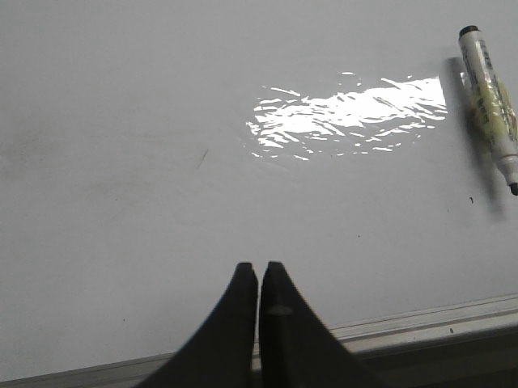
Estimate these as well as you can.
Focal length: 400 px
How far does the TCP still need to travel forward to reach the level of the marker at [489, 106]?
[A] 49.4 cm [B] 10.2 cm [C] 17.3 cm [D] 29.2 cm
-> [C]
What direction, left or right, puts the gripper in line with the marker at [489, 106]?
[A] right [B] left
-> [A]
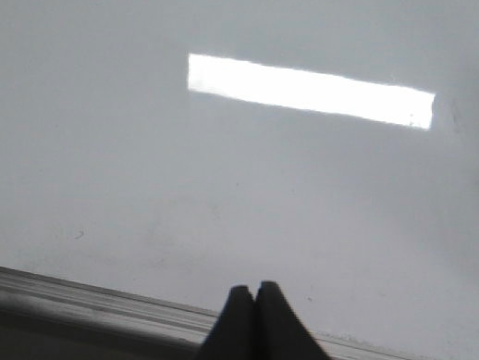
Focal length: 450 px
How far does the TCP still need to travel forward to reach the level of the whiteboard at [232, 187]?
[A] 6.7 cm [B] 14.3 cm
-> [B]
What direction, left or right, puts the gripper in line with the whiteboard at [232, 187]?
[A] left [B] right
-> [A]
